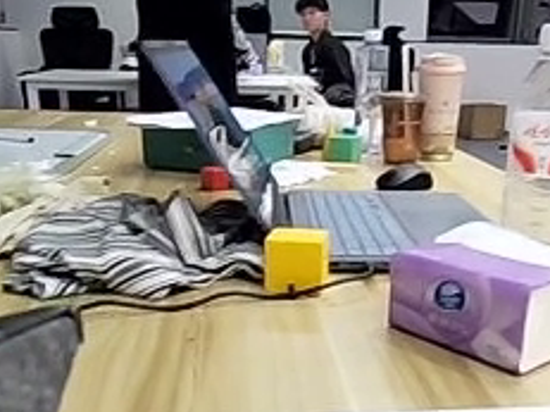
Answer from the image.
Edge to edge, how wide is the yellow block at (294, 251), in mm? 50 mm.
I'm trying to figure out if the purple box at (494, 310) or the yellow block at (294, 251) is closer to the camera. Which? The purple box.
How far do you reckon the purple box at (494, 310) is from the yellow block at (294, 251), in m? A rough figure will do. 0.18 m.
